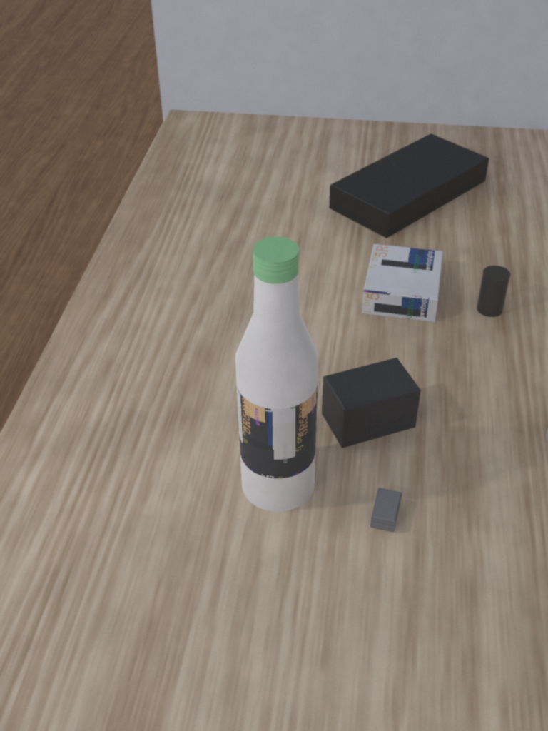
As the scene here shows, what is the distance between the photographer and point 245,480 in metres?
0.695

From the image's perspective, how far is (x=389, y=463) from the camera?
2.410 feet

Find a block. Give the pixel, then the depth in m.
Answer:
[386,510], 0.679 m

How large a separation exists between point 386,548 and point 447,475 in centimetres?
9.3

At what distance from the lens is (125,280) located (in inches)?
36.81

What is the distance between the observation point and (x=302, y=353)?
0.605m

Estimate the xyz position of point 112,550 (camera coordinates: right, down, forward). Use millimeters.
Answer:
(-125, 143, 670)

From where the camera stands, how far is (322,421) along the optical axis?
0.773 metres

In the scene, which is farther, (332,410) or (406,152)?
(406,152)

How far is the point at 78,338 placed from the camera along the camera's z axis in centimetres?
86.4

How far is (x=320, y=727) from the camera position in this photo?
0.564 m

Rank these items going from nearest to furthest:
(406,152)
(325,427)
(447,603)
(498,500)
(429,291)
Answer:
(447,603), (498,500), (325,427), (429,291), (406,152)

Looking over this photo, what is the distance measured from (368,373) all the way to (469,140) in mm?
551

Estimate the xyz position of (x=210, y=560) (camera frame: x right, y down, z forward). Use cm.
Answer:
(-4.8, 14.9, 66.2)

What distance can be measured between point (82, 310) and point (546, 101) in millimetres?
688

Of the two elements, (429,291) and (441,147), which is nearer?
(429,291)

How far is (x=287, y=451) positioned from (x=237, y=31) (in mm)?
721

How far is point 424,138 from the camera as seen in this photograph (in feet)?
3.619
